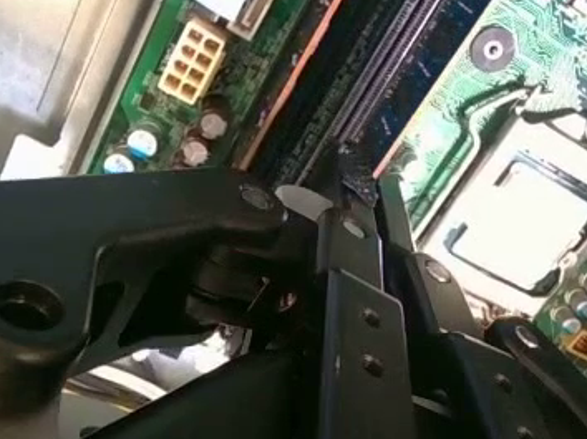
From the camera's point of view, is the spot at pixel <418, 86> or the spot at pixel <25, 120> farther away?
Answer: Probably the spot at pixel <25, 120>.
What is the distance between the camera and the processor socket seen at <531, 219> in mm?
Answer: That's 189 mm.
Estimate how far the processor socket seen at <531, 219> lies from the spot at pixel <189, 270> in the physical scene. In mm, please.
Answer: My estimate is 120 mm.
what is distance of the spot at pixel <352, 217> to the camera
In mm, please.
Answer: It's about 127 mm away.
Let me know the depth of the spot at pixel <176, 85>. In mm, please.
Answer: 167 mm or so.
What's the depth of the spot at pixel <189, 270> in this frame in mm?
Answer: Roughly 106 mm.
